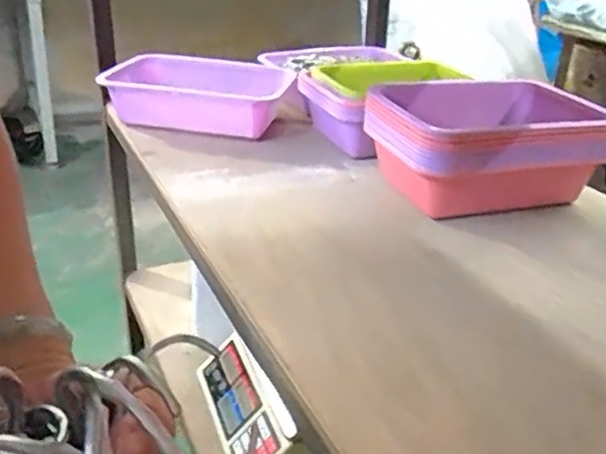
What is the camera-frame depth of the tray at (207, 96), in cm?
111.8
